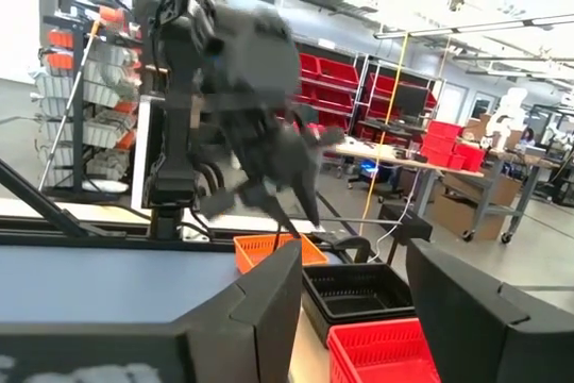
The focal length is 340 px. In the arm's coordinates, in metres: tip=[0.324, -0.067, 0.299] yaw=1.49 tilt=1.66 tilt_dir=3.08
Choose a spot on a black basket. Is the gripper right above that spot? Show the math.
Black basket: at (357, 293)
Where the gripper would land: below the image
Gap right in the image ≈ 0.091 m
Gap up in the image ≈ 0.364 m
Image right, in the arm's axes = (cos(yaw), sin(yaw)) = (cos(1.49), sin(1.49)) = (0.081, 0.997)
Image up, in the arm's axes = (-sin(yaw), cos(yaw)) = (-0.997, 0.081)
Move = gap right × image right + gap up × image up = 0.091 × (0.081, 0.997) + 0.364 × (-0.997, 0.081) = (-0.356, 0.120) m
Goal = tip + move = (0.324, -0.067) + (-0.356, 0.120) = (-0.032, 0.053) m
Length of the move = √((-0.356)² + 0.120²) = 0.376 m
Lined up (within 0.02 m)? 0.376 ≥ 0.02, so no
